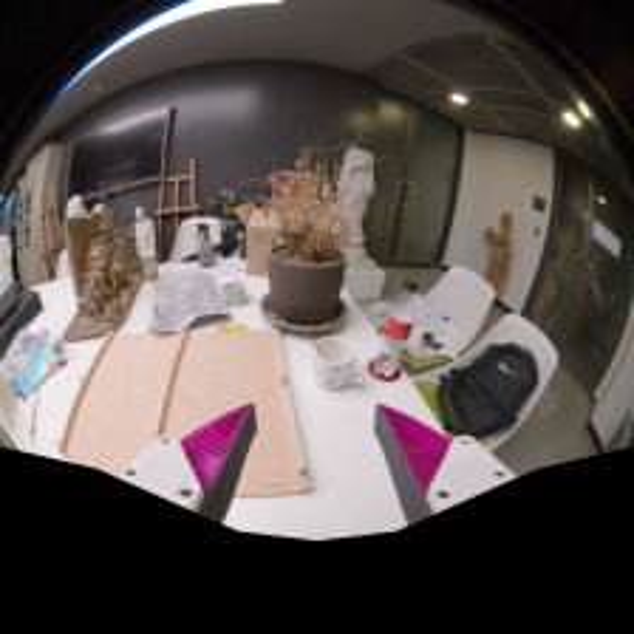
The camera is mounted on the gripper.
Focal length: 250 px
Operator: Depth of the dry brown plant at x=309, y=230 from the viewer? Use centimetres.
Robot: 64.0 centimetres
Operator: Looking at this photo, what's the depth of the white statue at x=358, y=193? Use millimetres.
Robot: 2176 millimetres
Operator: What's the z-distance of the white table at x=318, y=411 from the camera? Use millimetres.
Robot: 480 millimetres
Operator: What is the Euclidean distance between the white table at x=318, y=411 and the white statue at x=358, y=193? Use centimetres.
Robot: 221.8 centimetres
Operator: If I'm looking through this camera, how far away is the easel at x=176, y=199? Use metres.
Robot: 2.031 metres
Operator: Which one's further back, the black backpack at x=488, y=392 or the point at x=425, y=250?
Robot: The point at x=425, y=250
